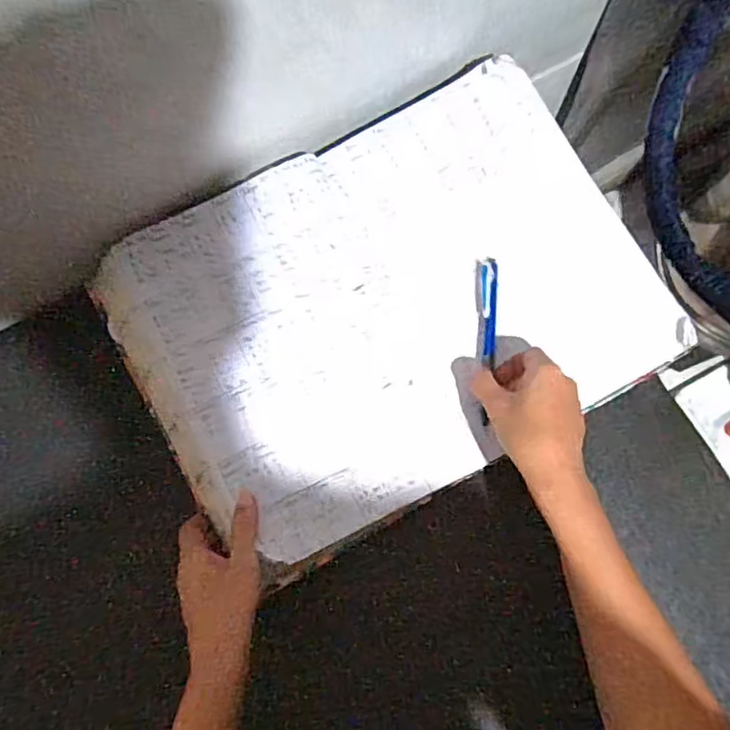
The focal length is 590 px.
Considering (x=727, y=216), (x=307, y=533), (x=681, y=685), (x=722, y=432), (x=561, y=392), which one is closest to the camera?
(x=681, y=685)

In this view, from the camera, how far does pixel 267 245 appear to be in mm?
496

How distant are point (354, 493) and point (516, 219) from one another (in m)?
0.273

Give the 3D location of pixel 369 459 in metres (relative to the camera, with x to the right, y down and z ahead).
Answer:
(0.004, 0.077, 0.480)

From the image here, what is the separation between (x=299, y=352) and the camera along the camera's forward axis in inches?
19.27

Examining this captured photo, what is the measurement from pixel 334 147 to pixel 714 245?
957 millimetres

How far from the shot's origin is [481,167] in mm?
523

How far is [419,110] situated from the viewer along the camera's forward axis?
0.529 meters

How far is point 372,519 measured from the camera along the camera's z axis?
476mm

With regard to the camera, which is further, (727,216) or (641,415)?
(727,216)

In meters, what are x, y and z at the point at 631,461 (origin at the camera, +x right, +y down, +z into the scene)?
(0.225, 0.082, 0.499)

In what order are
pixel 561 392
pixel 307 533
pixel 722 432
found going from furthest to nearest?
pixel 722 432 > pixel 307 533 > pixel 561 392

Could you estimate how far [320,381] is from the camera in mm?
486

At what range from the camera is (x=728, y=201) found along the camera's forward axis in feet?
3.601

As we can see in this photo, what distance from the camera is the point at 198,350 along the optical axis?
0.487 metres

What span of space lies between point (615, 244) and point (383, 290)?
20.0 centimetres

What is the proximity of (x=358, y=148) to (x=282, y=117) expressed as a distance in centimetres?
7.5

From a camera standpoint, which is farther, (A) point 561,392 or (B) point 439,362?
(B) point 439,362

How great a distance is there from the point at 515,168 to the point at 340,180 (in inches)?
6.09

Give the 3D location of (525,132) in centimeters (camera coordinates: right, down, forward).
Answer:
(14.2, -20.5, 52.0)

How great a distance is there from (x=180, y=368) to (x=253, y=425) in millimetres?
76

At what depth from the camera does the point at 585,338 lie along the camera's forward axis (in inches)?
19.79

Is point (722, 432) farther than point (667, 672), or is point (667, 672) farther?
point (722, 432)
